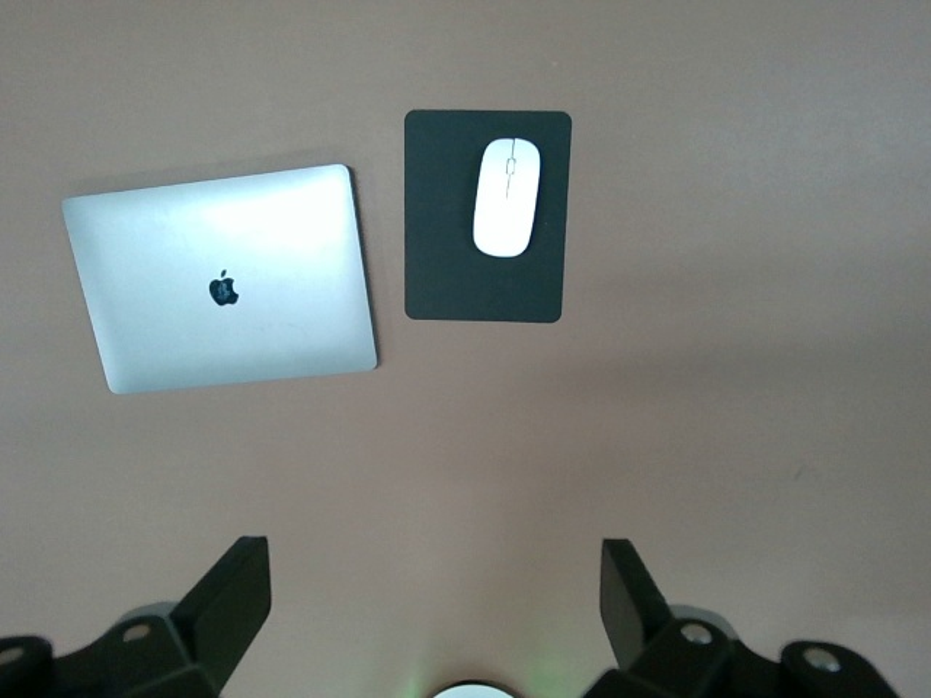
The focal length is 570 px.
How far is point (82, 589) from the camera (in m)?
0.690
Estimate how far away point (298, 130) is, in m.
0.562
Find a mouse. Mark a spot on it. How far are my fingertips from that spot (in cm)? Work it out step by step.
Where the fingertips would meet: at (434, 568), depth ≈ 16.4 cm
Mouse: at (509, 175), depth ≈ 54.4 cm
Forward = object depth − fingertip depth = 54.4 − 16.4 = 38.0 cm
Right of the fingertips ≈ 4.9 cm
Down from the fingertips ≈ -23.6 cm
Total distance = √(forward² + right² + down²) = √(38.0² + 4.9² + (-23.6)²) = 45.0 cm
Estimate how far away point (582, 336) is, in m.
0.597
